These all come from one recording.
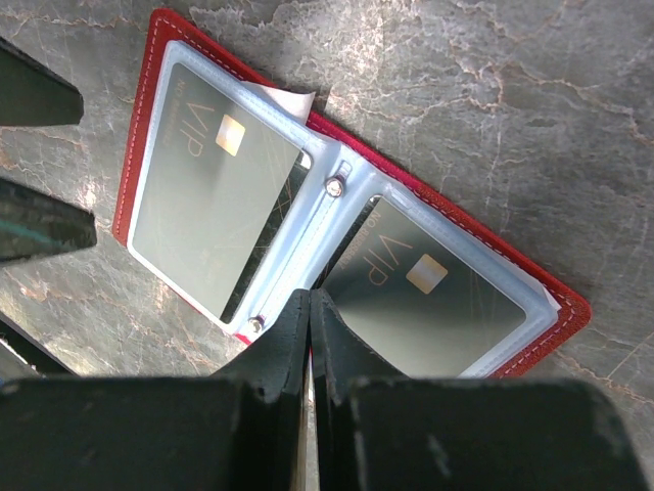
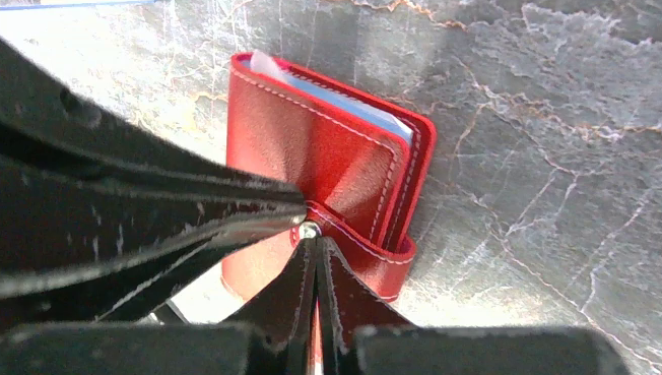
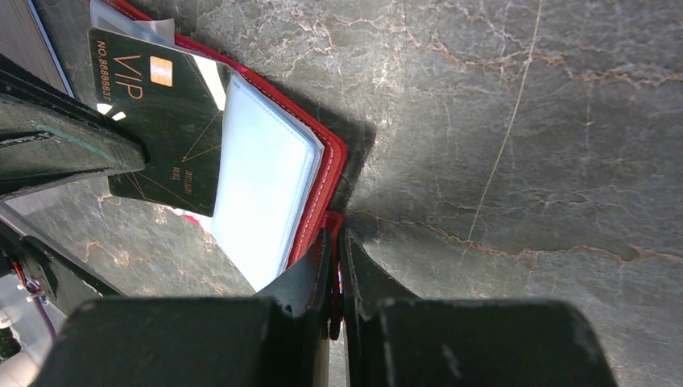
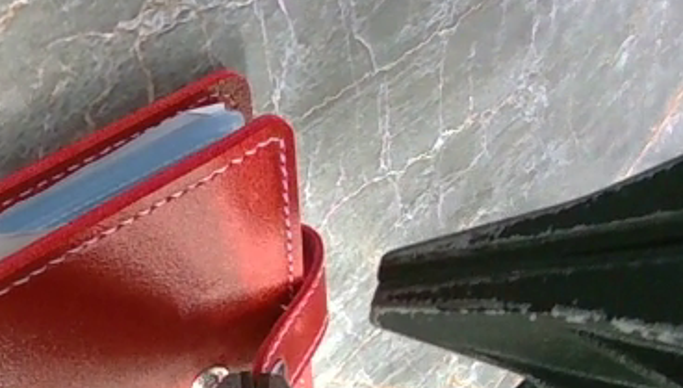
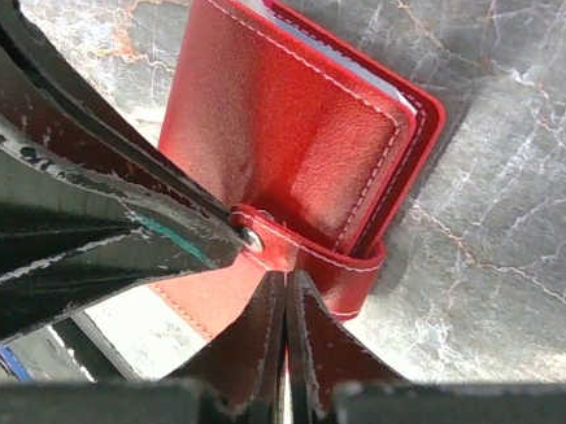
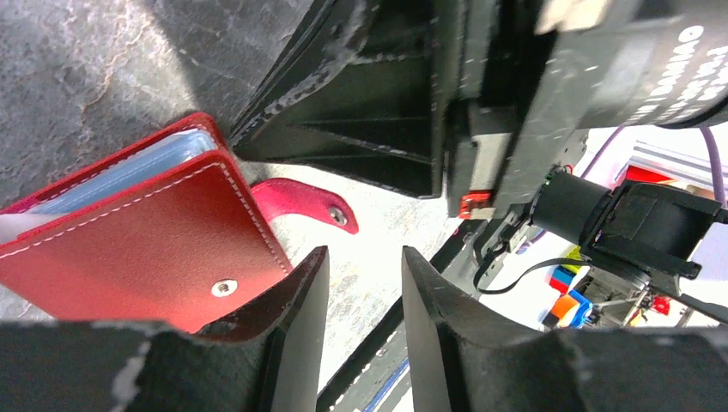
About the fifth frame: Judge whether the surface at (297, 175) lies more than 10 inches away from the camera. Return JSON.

{"estimate": false}

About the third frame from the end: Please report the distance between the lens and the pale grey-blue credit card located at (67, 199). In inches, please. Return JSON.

{"estimate_in": 4.8}

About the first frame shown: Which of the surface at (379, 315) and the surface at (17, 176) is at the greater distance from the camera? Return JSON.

{"estimate": "surface at (17, 176)"}

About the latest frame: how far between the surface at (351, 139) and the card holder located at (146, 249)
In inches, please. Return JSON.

{"estimate_in": 2.8}

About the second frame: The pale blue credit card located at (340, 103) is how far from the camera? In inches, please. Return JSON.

{"estimate_in": 5.3}

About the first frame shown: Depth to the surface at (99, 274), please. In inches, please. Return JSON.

{"estimate_in": 8.8}

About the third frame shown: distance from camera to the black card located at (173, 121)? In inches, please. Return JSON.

{"estimate_in": 6.2}

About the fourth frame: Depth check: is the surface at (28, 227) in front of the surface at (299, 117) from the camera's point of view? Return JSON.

{"estimate": true}

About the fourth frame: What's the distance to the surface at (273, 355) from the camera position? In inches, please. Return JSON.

{"estimate_in": 5.8}

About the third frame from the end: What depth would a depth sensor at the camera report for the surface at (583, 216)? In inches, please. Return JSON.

{"estimate_in": 4.8}

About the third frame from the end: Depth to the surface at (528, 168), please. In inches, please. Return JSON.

{"estimate_in": 10.1}

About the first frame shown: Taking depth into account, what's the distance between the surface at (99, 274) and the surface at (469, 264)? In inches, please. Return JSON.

{"estimate_in": 7.3}

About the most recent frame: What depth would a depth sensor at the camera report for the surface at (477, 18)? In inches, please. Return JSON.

{"estimate_in": 2.5}

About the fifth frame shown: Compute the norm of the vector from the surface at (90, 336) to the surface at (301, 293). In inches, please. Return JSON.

{"estimate_in": 7.5}

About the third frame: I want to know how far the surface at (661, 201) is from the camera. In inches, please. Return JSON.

{"estimate_in": 3.6}

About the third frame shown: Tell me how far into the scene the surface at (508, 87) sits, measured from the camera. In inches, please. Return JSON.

{"estimate_in": 3.9}

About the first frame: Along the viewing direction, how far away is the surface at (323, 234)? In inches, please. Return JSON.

{"estimate_in": 5.5}

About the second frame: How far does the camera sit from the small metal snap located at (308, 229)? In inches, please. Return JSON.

{"estimate_in": 5.9}

